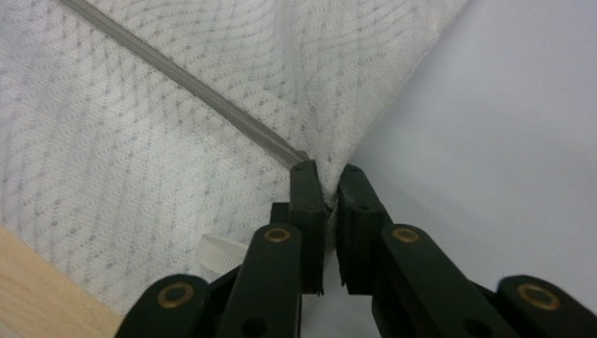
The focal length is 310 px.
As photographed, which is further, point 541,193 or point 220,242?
point 541,193

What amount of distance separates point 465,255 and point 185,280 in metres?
0.11

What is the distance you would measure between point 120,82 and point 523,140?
16.8 cm

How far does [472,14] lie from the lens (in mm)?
136

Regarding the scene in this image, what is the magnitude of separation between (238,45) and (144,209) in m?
0.07

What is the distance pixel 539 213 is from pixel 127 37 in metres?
0.18

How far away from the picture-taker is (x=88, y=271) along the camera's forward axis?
102 millimetres

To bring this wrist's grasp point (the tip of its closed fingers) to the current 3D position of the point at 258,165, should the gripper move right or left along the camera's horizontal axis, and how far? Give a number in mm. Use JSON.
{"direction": "left", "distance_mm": 23}

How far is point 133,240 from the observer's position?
10.4 centimetres

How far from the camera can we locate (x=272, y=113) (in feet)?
0.38

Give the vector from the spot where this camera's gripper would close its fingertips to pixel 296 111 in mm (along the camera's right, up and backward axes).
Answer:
(-9, 28, -1)

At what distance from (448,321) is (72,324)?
0.15 m

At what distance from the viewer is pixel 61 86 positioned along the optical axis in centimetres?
11.9

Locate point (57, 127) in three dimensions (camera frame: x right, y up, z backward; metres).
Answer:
(-0.091, 0.016, -0.115)

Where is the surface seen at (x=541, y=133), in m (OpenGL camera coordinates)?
(0.104, 0.015, -0.129)

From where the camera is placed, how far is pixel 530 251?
0.12m

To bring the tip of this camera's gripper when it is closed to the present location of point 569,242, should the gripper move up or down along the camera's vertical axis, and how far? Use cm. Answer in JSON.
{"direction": "down", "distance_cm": 2.4}

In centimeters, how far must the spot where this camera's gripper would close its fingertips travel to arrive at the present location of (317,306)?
4.6

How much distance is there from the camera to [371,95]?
0.10 metres

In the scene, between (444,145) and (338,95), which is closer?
(338,95)

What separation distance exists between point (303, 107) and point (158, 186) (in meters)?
0.06

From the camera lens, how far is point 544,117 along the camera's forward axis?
13.0 cm

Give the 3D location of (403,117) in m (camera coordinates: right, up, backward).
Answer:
(0.045, 0.022, -0.131)

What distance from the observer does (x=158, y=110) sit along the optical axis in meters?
0.12

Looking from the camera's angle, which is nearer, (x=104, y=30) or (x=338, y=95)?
(x=338, y=95)
